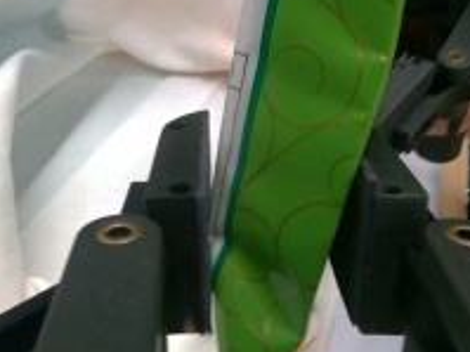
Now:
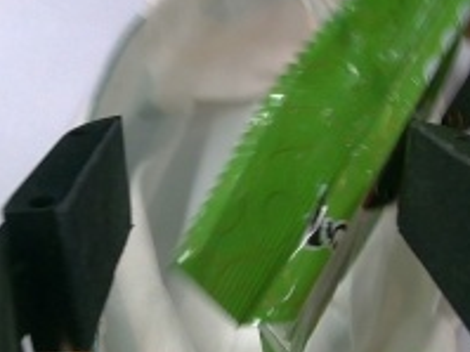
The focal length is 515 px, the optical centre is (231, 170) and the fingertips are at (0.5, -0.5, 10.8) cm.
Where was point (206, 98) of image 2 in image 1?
[121, 46]
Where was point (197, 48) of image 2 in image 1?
out of view
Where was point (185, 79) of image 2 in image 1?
[106, 13]
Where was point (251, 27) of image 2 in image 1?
out of view
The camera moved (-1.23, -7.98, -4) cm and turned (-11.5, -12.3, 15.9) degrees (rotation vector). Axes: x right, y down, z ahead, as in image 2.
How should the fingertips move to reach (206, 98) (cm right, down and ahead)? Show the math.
In image 1: (121, 46)
Lens distortion: small
With the camera's turn undone = (121, 46) rotated by (11.5, 12.3, -15.9) degrees = (183, -42)
Parallax in y = -42 - 98 = -140 px
Pixels from centre = -42 - 170 = -212 px
Depth = (focal length · move down - pixels from centre · move ahead) / parallax = (515 · (-7.98) - (-212) · (-4)) / (-140) = (-4109.7 - 848) / (-140) = -4957.7 / (-140) = 35.4 cm
Right of the camera = (x - centre x) · depth / focal length = (206 - 231) · 35.4 / 515 = -1.7 cm
Down from the camera = (y - centre y) · depth / focal length = (98 - 170) · 35.4 / 515 = -4.9 cm
From the fingertips = (right, down, depth) - fingertips = (-1.7, -4.9, 35.4) - (0.5, -0.5, 10.8) = (-2.2, -4.4, 24.6) cm
Would the fingertips close on that exact spot? no
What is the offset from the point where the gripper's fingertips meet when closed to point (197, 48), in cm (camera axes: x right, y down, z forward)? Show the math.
In image 1: out of view, so can't triangulate
Depth ≈ 33.7 cm
Right of the camera = (x - centre x) · depth / focal length = (197 - 231) · 33.7 / 515 = -2.2 cm
Down from the camera = (y - centre y) · depth / focal length = (48 - 170) · 33.7 / 515 = -8.0 cm
From the fingertips = (right, down, depth) - fingertips = (-2.2, -8.0, 33.7) - (0.5, -0.5, 10.8) = (-2.7, -7.5, 22.9) cm
Would the fingertips close on that exact spot? no
